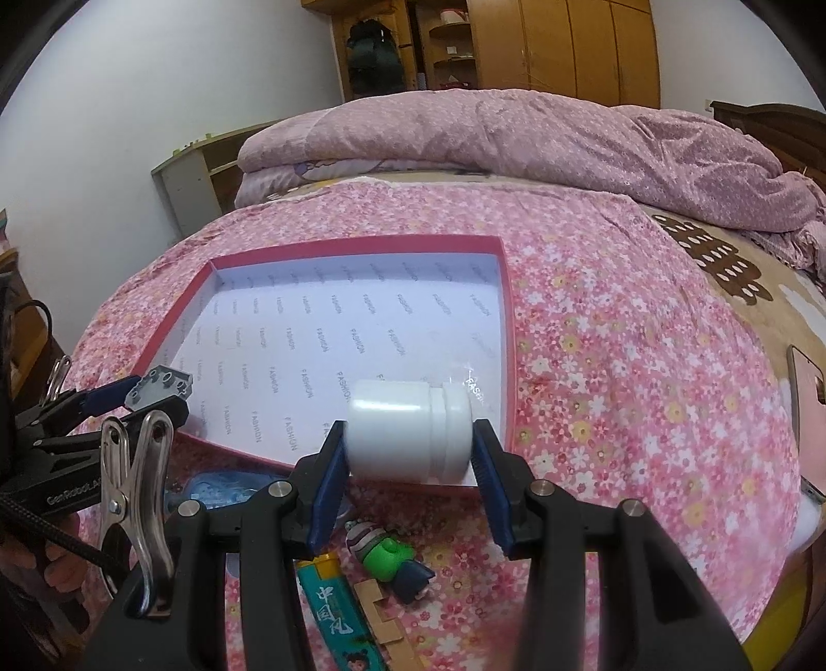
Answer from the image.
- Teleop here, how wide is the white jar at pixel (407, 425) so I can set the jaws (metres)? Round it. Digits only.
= 0.04
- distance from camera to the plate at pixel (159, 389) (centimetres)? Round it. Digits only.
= 15
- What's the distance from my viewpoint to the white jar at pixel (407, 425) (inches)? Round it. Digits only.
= 4
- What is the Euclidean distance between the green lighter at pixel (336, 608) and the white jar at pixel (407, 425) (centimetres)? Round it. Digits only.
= 10
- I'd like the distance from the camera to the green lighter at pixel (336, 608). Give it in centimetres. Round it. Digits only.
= 10
